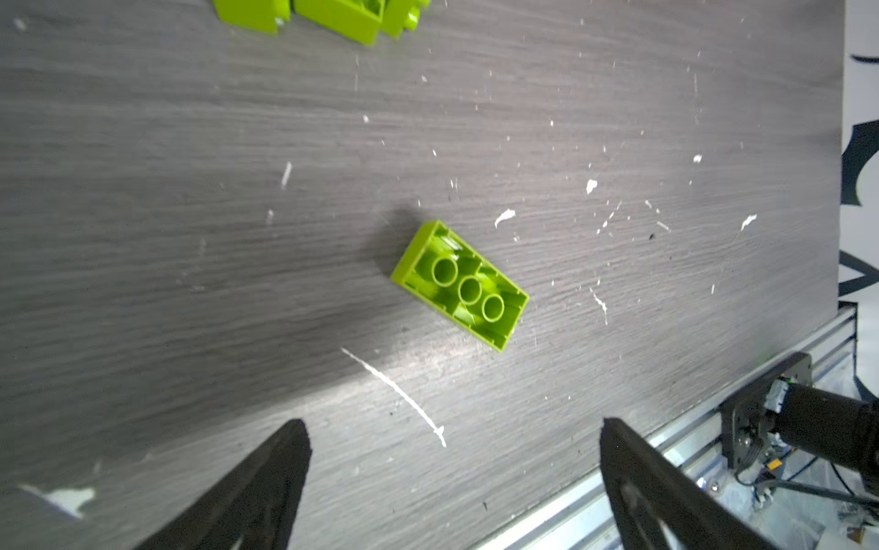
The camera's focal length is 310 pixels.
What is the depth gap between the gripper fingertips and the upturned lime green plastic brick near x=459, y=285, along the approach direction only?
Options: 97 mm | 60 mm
60 mm

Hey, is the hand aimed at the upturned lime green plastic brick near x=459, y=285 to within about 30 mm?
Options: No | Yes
Yes

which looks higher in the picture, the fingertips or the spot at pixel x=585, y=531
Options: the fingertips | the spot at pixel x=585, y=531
the fingertips

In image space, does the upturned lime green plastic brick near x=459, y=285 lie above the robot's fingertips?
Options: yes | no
yes

